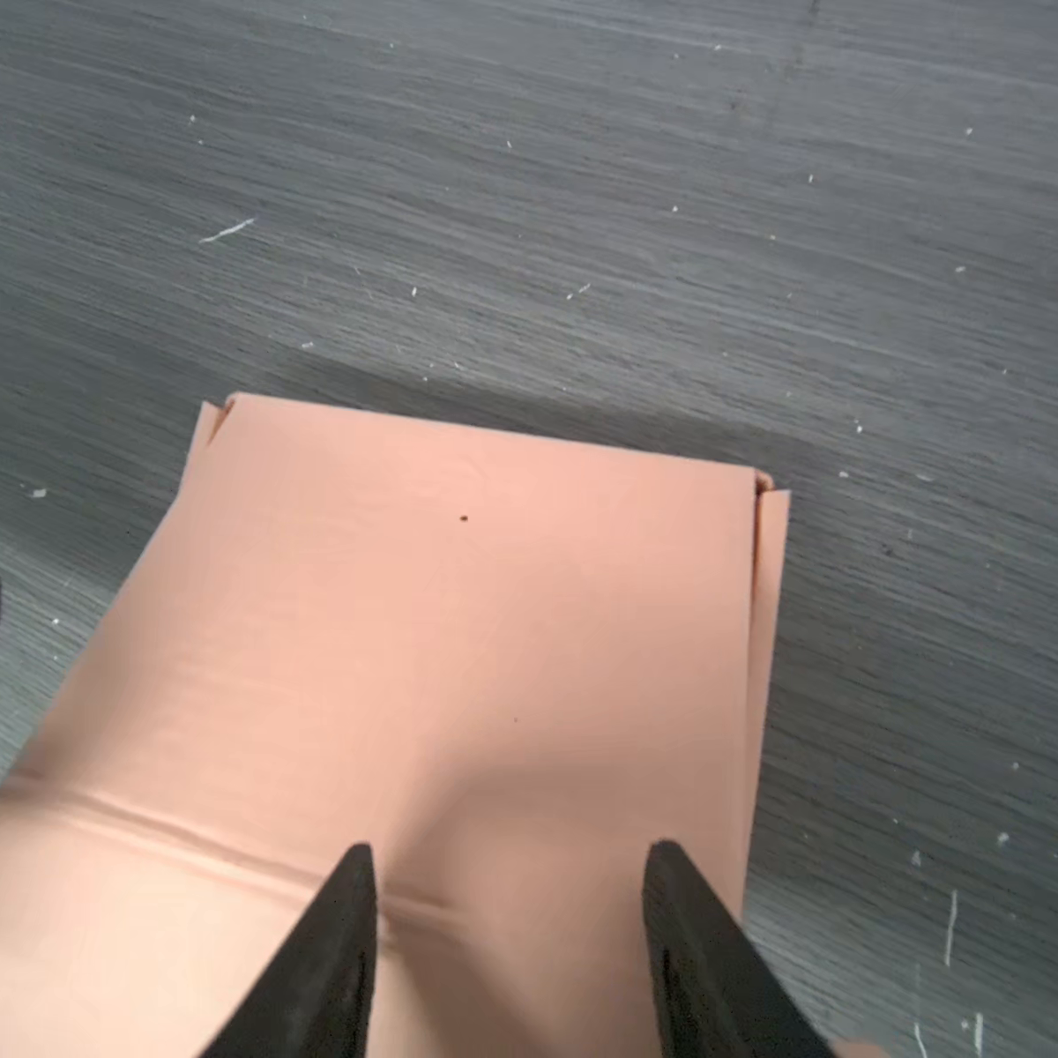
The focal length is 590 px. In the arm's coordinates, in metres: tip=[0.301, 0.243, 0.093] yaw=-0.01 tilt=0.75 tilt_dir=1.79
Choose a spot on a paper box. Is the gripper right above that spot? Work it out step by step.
Paper box: pixel (432, 641)
Spot straight below the gripper: (518, 858)
Gap right in the picture ≈ -0.019 m
Gap up in the picture ≈ 0.037 m
Picture right, in the arm's axes = (cos(yaw), sin(yaw)) = (cos(-0.01), sin(-0.01)) = (1.000, -0.010)
Picture up, in the arm's axes = (-sin(yaw), cos(yaw)) = (0.010, 1.000)
Move = gap right * picture right + gap up * picture up = -0.019 * (1.000, -0.010) + 0.037 * (0.010, 1.000) = (-0.019, 0.037) m
Goal = tip + move = (0.301, 0.243) + (-0.019, 0.037) = (0.282, 0.280) m
Distance to move = sqrt((-0.019)^2 + 0.037^2) = 0.042 m
Lined up (within 0.02 m)? 0.042 >= 0.02, so no
